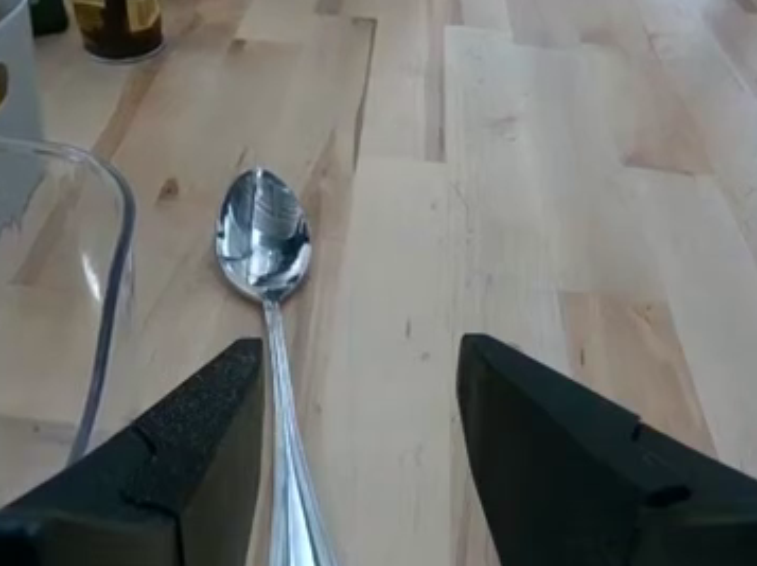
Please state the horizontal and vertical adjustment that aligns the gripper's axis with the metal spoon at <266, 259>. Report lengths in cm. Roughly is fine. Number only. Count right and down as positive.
-2, 4
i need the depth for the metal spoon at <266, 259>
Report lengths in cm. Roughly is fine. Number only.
27
